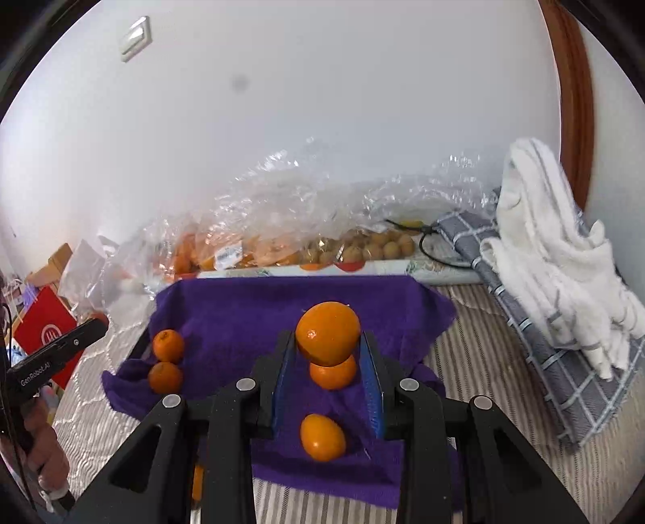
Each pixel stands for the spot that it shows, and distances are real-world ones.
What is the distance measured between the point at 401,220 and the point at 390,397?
11.43 inches

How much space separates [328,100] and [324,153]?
0.349 feet

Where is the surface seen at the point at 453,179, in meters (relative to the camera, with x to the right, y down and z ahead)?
(0.136, -0.103, 0.229)

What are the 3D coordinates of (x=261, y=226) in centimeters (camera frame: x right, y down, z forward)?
(-9.9, -7.2, 36.2)

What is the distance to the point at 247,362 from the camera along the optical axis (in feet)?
0.792

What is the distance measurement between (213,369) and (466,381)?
0.256m

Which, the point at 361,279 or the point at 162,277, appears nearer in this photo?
the point at 361,279

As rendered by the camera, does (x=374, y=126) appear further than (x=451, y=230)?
Yes

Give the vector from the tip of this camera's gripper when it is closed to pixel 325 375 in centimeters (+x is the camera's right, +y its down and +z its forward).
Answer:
(-0.2, 4.6, 6.2)

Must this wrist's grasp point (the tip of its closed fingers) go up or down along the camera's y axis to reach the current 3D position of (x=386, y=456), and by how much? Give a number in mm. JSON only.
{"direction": "down", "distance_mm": 99}

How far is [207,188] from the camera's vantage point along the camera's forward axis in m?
0.406

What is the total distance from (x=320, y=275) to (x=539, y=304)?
0.765 ft

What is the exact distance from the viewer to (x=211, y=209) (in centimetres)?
39.6

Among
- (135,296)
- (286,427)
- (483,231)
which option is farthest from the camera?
(135,296)

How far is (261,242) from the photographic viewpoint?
0.358 metres

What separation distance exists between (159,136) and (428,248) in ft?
1.694

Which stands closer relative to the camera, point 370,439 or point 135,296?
point 370,439

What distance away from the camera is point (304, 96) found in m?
0.306

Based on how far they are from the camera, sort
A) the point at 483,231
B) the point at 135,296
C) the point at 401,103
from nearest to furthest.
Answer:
1. the point at 483,231
2. the point at 401,103
3. the point at 135,296

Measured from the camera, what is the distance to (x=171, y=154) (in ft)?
1.218

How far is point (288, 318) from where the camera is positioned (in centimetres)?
27.9

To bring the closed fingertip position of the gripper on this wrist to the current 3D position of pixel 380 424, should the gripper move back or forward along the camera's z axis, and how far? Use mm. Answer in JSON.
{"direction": "back", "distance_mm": 63}

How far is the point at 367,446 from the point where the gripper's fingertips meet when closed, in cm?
10.3

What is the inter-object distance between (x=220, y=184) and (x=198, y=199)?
0.208 feet

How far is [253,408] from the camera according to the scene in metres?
0.071

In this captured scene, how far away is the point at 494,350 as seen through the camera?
0.199m

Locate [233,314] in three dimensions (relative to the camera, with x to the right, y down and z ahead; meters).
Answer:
(-0.120, 0.051, 0.300)
